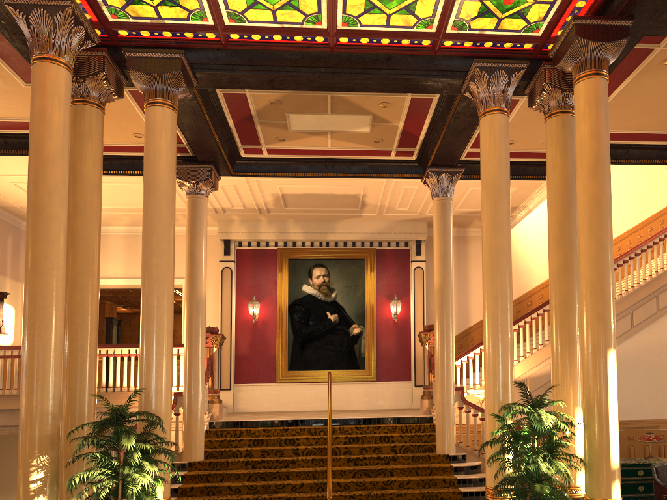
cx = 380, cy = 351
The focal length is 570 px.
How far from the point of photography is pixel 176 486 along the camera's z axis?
28.7ft

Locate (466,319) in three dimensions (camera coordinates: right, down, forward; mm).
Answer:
(2333, -841, 15095)

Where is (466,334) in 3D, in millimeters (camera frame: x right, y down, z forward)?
(2331, -423, 15049)

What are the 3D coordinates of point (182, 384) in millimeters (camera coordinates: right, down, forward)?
(-3685, 633, 10669)

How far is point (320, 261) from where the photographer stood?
1461cm

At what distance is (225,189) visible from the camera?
11.9 m

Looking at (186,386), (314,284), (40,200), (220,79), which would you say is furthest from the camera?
(314,284)

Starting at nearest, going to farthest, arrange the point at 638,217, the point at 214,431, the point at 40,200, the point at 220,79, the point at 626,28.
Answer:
the point at 40,200 → the point at 626,28 → the point at 220,79 → the point at 214,431 → the point at 638,217

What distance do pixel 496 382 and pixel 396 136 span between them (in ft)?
16.0

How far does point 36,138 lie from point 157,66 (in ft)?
5.32

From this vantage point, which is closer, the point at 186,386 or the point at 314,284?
the point at 186,386

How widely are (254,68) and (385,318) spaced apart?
27.8 ft

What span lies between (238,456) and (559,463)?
579cm

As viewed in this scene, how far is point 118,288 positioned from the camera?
1496 cm

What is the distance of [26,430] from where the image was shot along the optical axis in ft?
17.4

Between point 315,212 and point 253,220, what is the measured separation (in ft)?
5.55

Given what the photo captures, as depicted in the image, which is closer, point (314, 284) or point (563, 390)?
point (563, 390)

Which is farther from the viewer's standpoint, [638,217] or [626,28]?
[638,217]

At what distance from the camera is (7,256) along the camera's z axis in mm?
13244

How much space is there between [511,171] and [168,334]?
7.06 m

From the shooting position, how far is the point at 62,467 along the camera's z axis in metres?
6.10

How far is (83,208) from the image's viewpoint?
20.6 feet

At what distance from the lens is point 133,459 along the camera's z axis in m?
5.27
